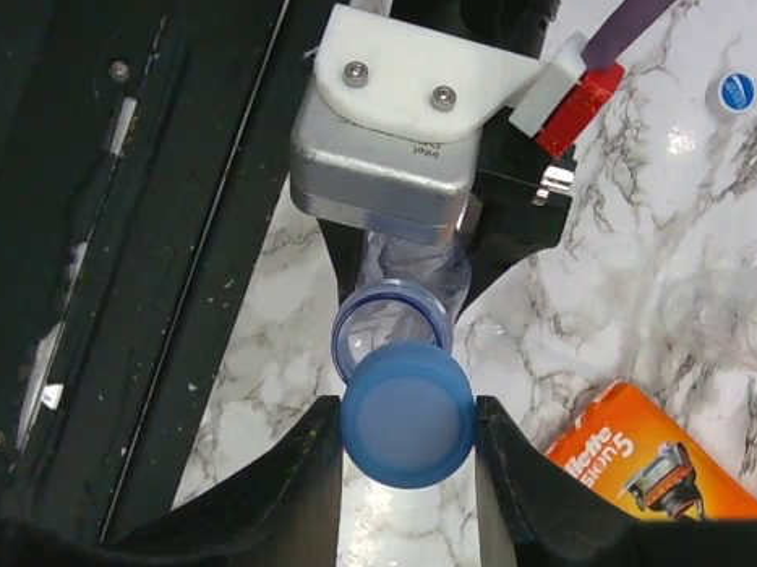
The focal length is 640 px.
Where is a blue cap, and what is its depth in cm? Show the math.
Location: (409, 404)
Opposite edges: (408, 342), (408, 488)
Size in the image = 488 − 342 = 146 px
Physical size ≈ 3.3 cm
Depth = focal length × physical size / size in the image = 640 × 3.3 / 146 = 14.5 cm
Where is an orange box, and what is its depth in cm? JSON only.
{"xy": [624, 449], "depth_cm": 43.2}
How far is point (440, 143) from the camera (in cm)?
14.2
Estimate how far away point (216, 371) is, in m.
0.414
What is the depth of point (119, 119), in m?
0.390
